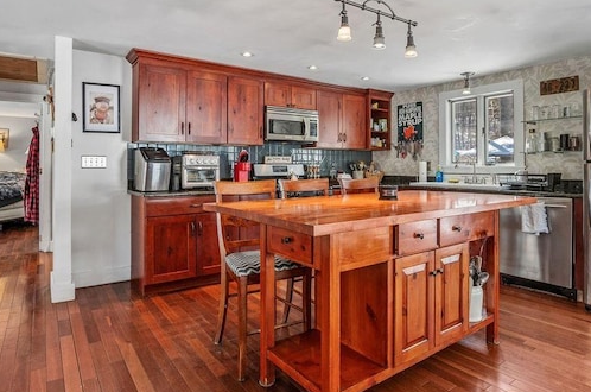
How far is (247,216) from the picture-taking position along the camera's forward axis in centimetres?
180

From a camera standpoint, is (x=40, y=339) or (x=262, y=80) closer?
(x=40, y=339)

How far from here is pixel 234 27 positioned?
294cm

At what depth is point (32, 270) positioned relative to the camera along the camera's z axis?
14.3 feet

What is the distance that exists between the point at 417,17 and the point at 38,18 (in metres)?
2.66

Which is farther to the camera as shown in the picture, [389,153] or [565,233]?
[389,153]

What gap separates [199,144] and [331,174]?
1.95 m

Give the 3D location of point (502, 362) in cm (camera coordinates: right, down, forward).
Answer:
(117, 94, 224)

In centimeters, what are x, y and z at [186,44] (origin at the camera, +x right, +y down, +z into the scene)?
(-93, -130, 335)

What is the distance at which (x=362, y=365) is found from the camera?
1.87m

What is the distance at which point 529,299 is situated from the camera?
3.30 metres

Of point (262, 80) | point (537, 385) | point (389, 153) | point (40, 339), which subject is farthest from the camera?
point (389, 153)

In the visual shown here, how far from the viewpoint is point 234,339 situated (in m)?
2.59

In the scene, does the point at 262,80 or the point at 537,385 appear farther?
the point at 262,80

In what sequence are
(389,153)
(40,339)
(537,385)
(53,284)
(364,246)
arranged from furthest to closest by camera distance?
(389,153), (53,284), (40,339), (537,385), (364,246)

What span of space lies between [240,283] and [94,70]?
2.73 metres

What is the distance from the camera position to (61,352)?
7.90ft

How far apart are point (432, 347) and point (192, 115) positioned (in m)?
3.02

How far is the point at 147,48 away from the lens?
11.4 ft

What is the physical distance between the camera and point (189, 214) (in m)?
3.63

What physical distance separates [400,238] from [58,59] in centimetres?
305

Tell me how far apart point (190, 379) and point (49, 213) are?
14.1 ft

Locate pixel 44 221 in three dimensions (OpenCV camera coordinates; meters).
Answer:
(-3.36, 0.34, 5.34)
